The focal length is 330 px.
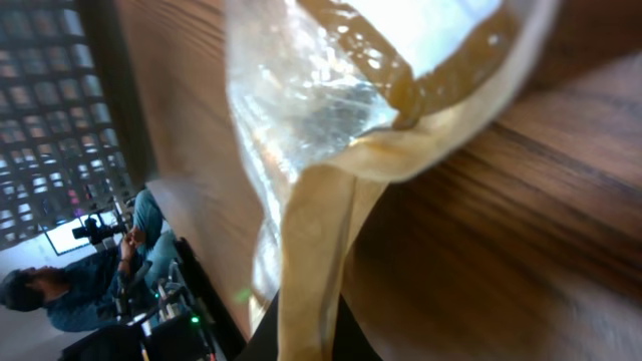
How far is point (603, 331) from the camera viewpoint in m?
0.073

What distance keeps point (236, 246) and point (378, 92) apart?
8.90 inches

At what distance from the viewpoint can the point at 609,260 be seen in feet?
0.223

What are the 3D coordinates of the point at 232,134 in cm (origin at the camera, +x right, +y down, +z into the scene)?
(-5.6, -2.9, 21.3)

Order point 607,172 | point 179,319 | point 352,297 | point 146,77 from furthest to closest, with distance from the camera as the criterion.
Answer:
point 179,319
point 146,77
point 352,297
point 607,172

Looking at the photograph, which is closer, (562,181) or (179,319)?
(562,181)

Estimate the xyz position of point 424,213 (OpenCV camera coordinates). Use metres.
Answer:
(0.034, 0.011, 0.104)

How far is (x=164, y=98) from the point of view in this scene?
0.332 metres

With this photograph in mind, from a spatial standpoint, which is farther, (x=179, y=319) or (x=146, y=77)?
(x=179, y=319)

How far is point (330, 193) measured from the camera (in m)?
0.086

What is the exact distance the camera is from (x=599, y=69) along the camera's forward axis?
0.197 ft

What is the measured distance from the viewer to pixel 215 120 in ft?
0.758

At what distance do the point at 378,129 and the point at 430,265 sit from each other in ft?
0.161

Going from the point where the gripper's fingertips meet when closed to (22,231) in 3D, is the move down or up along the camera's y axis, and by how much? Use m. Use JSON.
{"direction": "down", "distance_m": 0.034}

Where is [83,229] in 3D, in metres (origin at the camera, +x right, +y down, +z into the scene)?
(-1.419, 0.302, 1.953)

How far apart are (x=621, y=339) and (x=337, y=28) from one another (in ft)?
0.354

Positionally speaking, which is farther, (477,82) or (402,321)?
(402,321)

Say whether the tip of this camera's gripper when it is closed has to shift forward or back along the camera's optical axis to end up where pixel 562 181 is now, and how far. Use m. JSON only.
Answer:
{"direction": "back", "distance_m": 0.024}

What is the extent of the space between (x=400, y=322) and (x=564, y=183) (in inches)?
3.38

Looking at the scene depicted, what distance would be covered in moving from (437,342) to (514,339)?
0.032 metres

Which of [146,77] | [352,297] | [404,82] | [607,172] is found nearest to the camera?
[607,172]

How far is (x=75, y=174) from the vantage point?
0.444 meters

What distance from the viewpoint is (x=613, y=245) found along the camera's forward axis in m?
0.067

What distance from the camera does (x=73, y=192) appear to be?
1.488 ft

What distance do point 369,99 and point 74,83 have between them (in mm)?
437

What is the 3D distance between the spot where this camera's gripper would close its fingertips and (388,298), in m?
0.050

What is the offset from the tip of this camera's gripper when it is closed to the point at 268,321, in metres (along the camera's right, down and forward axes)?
(-0.010, -0.005, -0.026)
